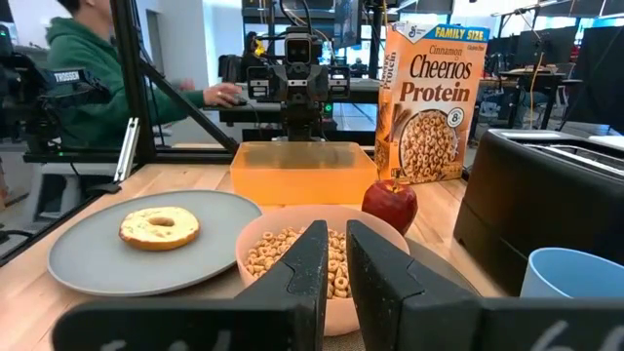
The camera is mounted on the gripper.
(1) How far are point (43,121) and point (62,233) from each other? Measure in centimeters. Don't use digits.
Solution: Forty-five centimetres.
(2) Please tell me the depth of point (318,281) as seen from the camera. Measure in centimeters. Don't use digits.
Solution: Six centimetres.
(3) Give the depth of point (184,103) relative to the camera. Measure in centimeters. Don't use digits.
Solution: Sixty-nine centimetres.
